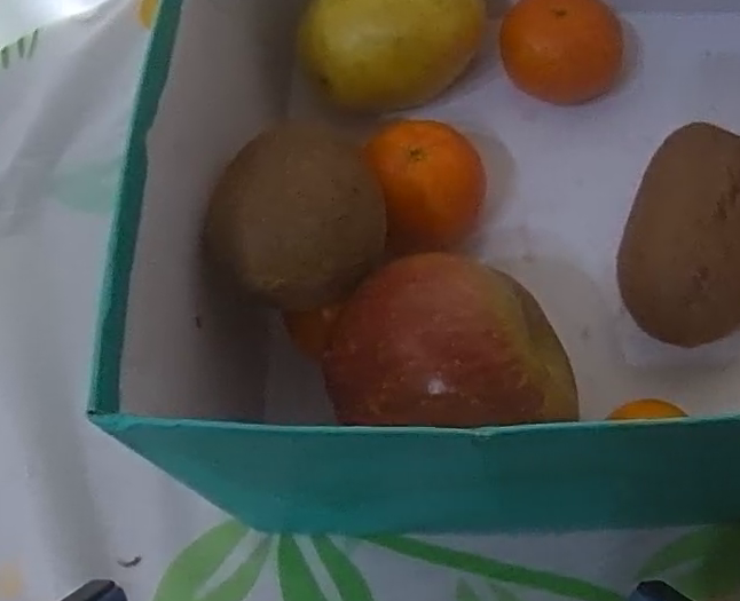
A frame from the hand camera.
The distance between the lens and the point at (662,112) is 29cm.
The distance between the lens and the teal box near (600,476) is 17cm.
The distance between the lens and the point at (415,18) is 27cm.
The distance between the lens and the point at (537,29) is 28cm.
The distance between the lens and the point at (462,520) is 22cm.
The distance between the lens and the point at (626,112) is 30cm.
